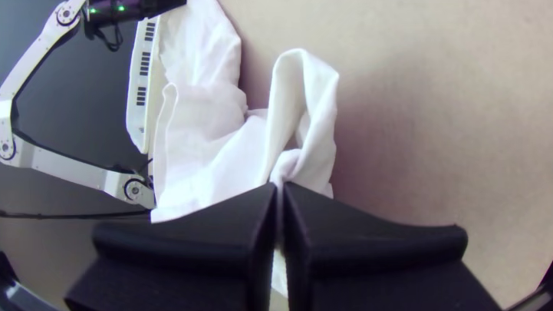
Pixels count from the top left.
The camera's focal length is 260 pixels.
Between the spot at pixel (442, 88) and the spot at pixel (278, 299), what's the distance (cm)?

~28.9 centimeters

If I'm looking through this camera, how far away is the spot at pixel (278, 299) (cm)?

About 29.5 centimeters.

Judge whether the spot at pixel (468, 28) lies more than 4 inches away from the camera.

Yes

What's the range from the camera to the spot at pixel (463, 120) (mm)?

Around 139 millimeters.

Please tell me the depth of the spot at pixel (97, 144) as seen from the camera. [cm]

It's 124.9 centimeters away.

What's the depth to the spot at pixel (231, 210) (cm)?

It's roughly 6.7 centimeters from the lens.

